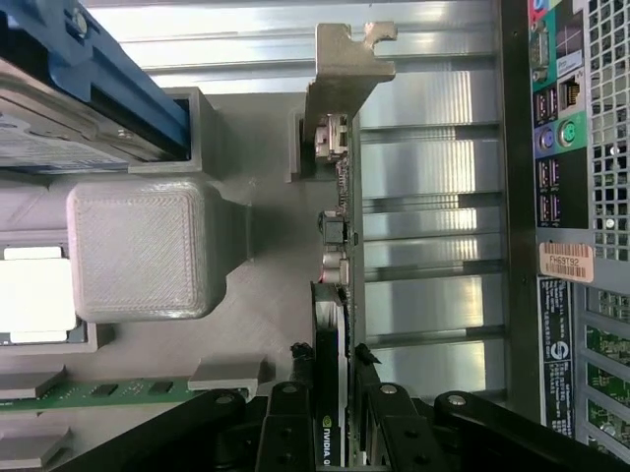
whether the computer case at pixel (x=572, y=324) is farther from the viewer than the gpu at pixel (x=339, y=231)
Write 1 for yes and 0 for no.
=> 1
